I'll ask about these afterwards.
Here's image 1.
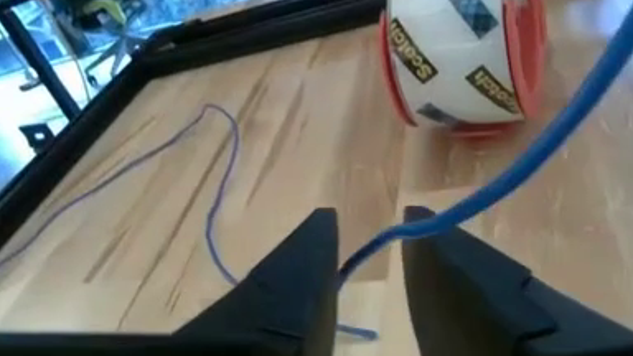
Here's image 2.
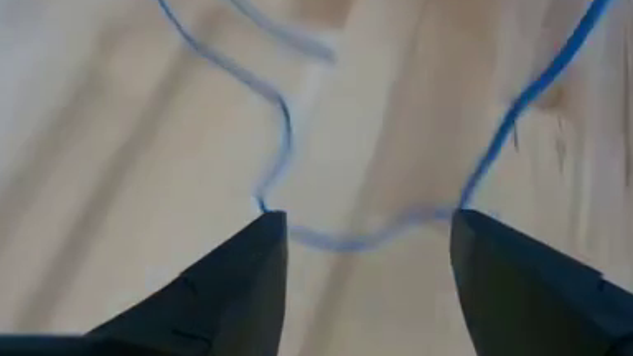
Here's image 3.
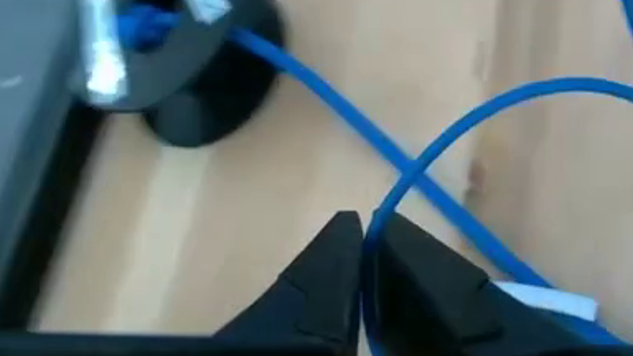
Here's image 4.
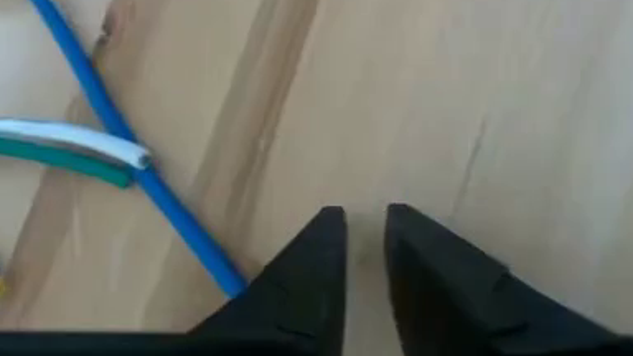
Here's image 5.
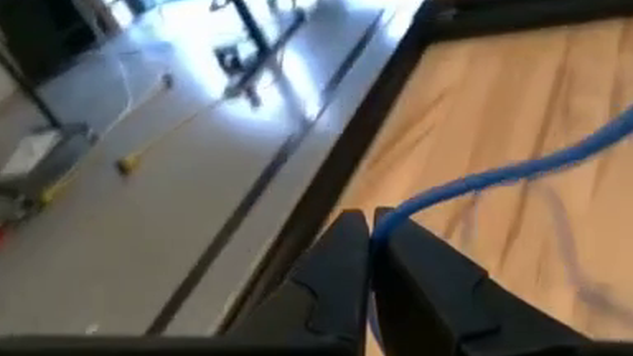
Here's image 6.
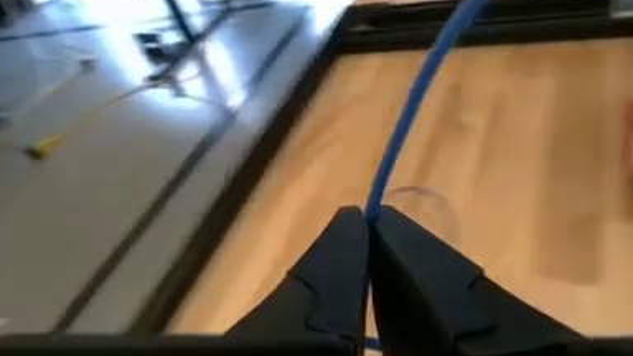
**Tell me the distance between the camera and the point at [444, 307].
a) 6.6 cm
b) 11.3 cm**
a)

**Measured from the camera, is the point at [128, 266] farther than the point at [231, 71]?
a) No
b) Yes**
a)

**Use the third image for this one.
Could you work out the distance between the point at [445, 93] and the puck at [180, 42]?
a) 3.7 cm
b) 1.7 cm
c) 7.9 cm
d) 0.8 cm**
c)

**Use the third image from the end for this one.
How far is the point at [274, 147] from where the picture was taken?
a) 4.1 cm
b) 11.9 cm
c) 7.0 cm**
b)

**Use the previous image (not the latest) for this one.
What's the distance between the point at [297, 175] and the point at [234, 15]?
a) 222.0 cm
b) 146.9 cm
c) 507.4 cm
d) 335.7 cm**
a)

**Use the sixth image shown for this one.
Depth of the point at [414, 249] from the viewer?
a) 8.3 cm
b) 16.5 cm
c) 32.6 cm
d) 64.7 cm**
a)

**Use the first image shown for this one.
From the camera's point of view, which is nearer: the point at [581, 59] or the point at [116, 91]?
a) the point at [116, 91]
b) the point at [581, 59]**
b)

